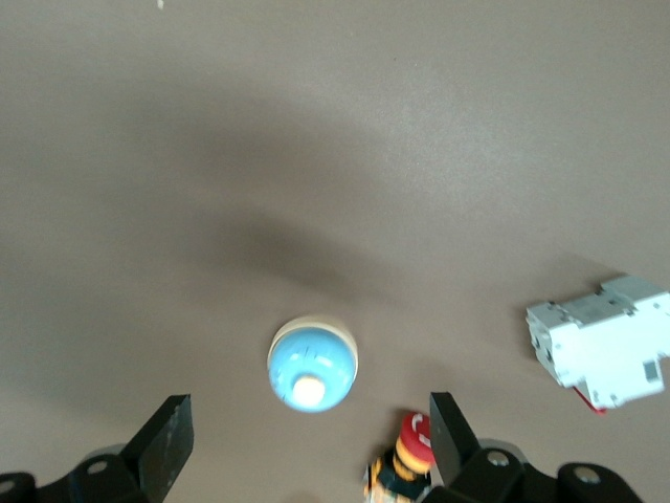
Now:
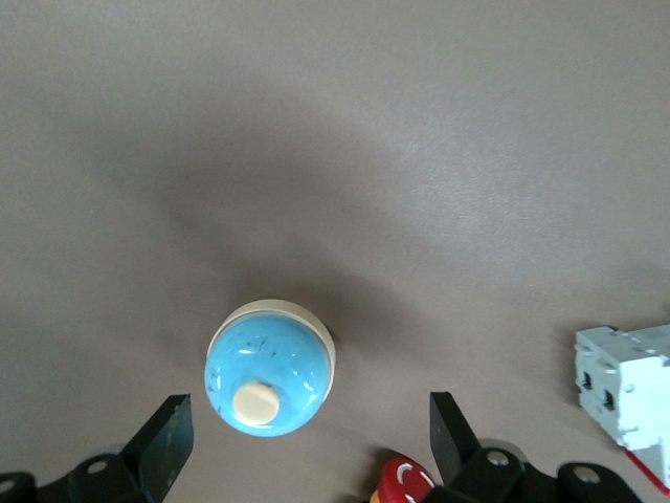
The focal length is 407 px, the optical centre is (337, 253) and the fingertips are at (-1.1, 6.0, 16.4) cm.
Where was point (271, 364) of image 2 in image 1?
[314, 363]
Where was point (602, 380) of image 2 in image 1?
[543, 342]
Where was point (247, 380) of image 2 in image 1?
[300, 377]
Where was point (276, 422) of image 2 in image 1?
[323, 402]
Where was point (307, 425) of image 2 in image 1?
[344, 400]
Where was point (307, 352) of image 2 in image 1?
[337, 351]
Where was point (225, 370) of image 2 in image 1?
[284, 371]
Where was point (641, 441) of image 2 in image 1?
[571, 380]
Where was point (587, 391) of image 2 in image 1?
[538, 349]
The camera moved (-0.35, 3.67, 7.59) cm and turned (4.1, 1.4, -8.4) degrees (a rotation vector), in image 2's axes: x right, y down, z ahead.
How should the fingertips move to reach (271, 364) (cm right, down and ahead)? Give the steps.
Match in image 1: (314, 363)
Lens distortion: small
Without the rotation = (314, 363) rotated by (-4.1, -1.4, 8.4) degrees = (285, 390)
Shift in y = 390 − 364 = 26 px
Pixels from centre = 390 − 253 = 137 px
Depth = (focal length × move down − pixels from centre × move ahead) ÷ shift = (407 × 3.67 − 137 × 7.59) ÷ 26 = (1493.69 − 1039.83) ÷ 26 = 453.86 ÷ 26 = 17.5 cm
Right of the camera = (x − centre x) × depth ÷ focal length = (271 − 337) × 17.5 ÷ 407 = -2.8 cm
Down from the camera = (y − centre y) × depth ÷ focal length = (364 − 253) × 17.5 ÷ 407 = 4.8 cm
Offset = (right, down, depth) − fingertips = (-2.8, 4.8, 17.5) − (-1.1, 6.0, 16.4) = (-1.7, -1.2, 1.1) cm
Between the fingers? maybe
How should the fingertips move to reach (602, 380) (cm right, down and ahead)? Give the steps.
Match in image 1: (543, 342)
Lens distortion: small
Without the rotation = (543, 342) rotated by (-4.1, -1.4, 8.4) degrees = (517, 401)
Shift in x = 517 − 602 = -85 px
Pixels from centre = 517 − 337 = 180 px
Depth = (focal length × move right − pixels from centre × move ahead) ÷ shift = (407 × (-0.35) − 180 × 7.59) ÷ (-85) = (-142.45 − 1366.2) ÷ (-85) = -1508.65 ÷ (-85) = 17.7 cm
Right of the camera ≈ 11.7 cm
Down from the camera ≈ 5.7 cm
Offset = (right, down, depth) − fingertips = (11.7, 5.7, 17.7) − (-1.1, 6.0, 16.4) = (12.8, -0.3, 1.3) cm
Between the fingers? no
